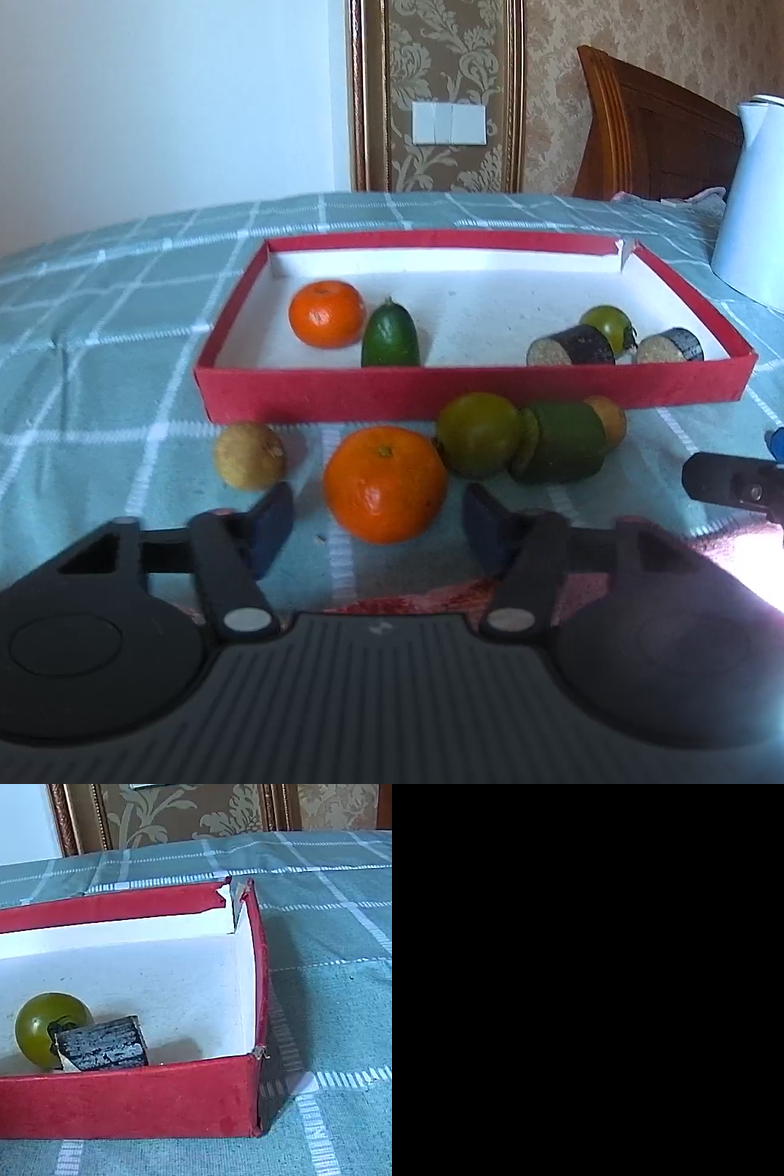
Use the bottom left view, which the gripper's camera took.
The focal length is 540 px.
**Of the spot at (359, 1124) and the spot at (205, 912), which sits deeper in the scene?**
the spot at (205, 912)

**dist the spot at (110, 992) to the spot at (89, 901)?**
0.080 m

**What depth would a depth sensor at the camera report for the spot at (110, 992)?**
0.296 m

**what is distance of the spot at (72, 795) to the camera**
0.823 m

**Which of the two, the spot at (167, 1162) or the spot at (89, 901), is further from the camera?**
the spot at (89, 901)

